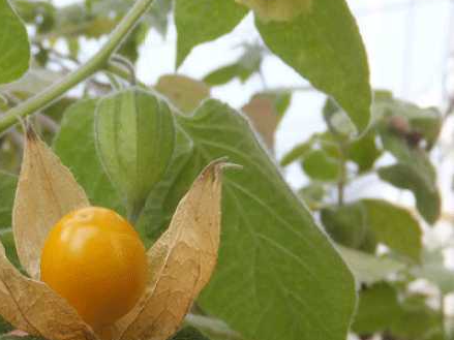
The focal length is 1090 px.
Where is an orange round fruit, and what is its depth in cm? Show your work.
Position in the image: (95, 264)
Opposite edges: (73, 211), (117, 319)
Apparent size = √((117 - 73)² + (319 - 211)²) = 117 px
Real size ≈ 2.0 cm
Depth = focal length · real size / apparent size = 1090 · 2.0 / 117 = 18.6 cm
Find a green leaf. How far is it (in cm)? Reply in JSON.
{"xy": [273, 257], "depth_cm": 25.6}
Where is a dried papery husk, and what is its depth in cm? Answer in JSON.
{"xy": [177, 267], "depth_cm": 18.7}
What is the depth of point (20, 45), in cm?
23.4
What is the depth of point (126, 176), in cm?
23.6
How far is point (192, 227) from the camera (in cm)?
18.9
